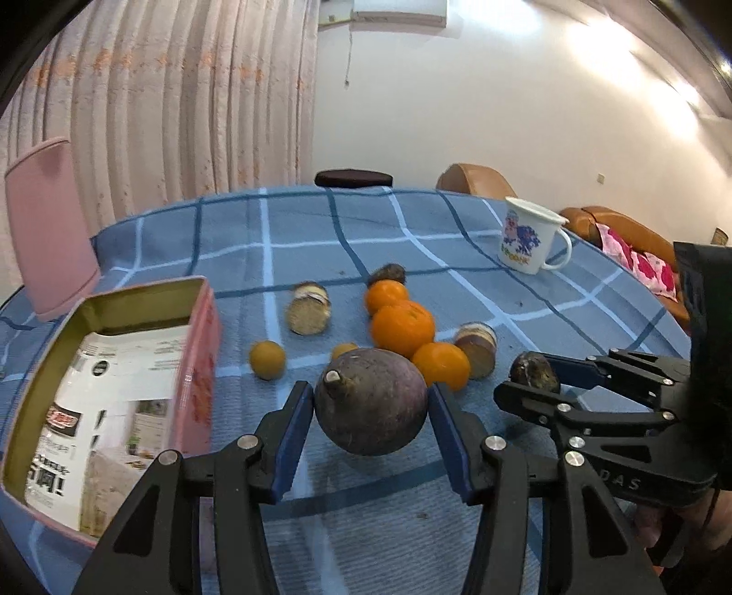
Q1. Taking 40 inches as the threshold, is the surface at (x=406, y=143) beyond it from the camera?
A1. yes

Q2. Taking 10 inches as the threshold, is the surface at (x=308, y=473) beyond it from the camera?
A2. no

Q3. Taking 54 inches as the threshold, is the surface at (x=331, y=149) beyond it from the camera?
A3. yes

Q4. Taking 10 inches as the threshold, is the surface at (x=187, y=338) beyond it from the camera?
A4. no

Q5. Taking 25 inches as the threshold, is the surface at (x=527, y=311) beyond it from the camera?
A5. no

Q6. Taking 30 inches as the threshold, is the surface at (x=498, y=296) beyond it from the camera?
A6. no

